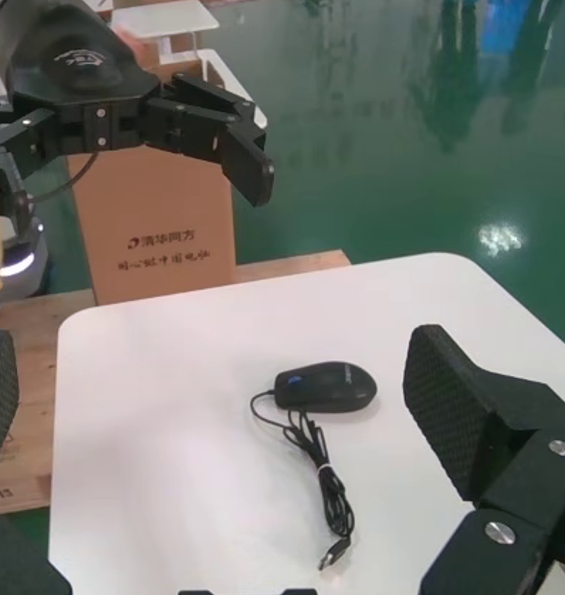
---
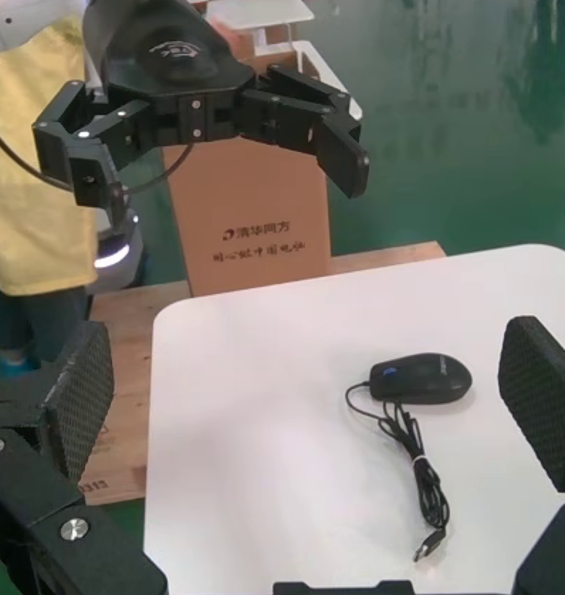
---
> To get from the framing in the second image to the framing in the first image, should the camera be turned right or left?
Right
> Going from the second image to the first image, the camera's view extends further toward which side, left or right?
Right
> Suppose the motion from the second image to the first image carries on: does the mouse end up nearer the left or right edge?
Left
